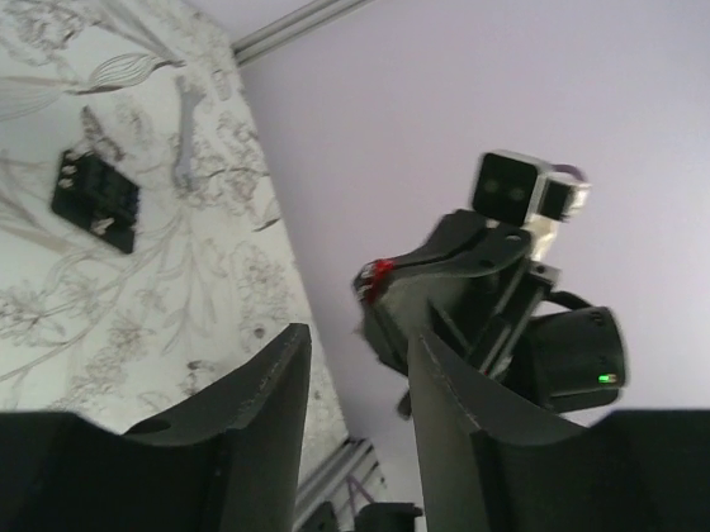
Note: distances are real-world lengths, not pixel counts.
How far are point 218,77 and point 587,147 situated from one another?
574 millimetres

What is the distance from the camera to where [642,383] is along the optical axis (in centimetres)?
73.2

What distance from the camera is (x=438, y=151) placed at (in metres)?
0.81

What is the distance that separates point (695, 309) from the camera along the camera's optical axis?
71.9cm

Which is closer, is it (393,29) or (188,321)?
(188,321)

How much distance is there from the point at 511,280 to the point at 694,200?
619mm

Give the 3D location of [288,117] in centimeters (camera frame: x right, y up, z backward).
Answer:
(-11.5, 25.8, -86.7)

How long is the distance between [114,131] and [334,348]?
0.47m

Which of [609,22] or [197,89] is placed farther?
[609,22]

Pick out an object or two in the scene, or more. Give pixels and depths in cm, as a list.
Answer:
- bench [34,313]: 37.1 cm
- fuse box [96,198]: 43.5 cm

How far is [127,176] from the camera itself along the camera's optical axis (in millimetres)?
482

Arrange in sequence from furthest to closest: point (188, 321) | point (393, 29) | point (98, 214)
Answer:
point (393, 29) → point (188, 321) → point (98, 214)

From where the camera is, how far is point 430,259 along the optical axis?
0.24m

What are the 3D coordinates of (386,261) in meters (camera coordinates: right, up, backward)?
(0.013, 0.002, -0.204)

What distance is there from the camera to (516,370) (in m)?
0.32

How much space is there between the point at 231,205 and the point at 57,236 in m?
0.29

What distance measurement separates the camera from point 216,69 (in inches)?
30.33

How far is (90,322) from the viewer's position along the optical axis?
1.357ft
